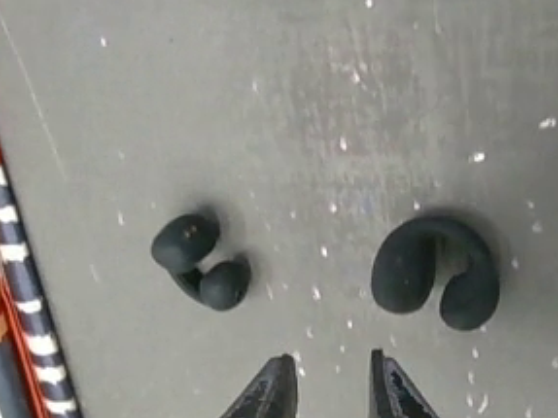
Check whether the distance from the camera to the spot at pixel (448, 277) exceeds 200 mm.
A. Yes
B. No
B

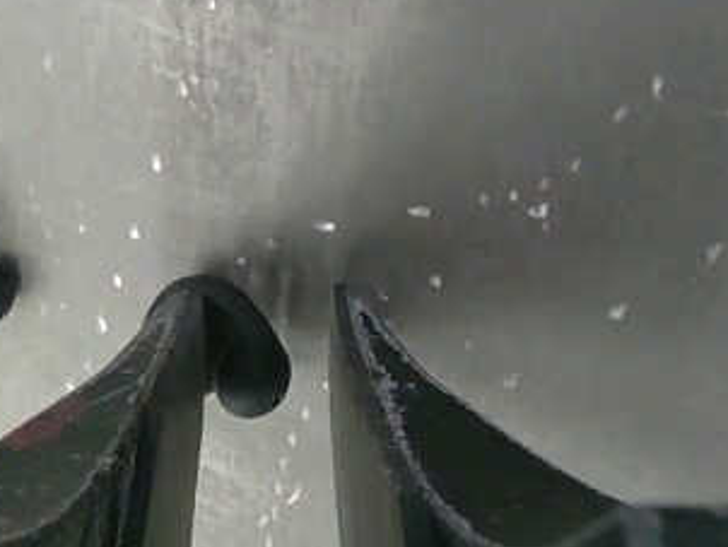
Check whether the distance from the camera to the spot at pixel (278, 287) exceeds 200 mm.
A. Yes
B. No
B

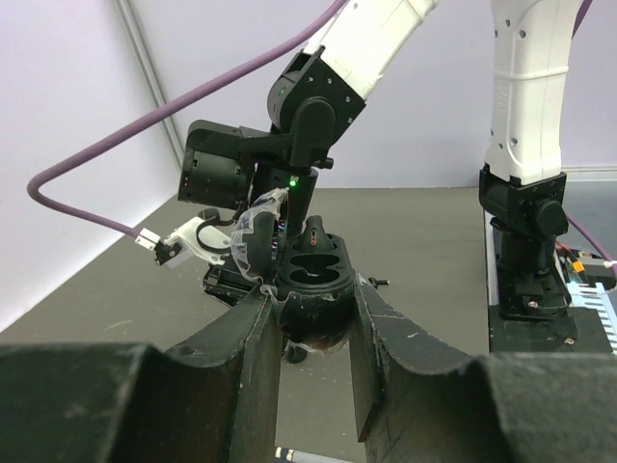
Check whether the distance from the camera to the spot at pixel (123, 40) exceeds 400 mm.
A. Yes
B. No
A

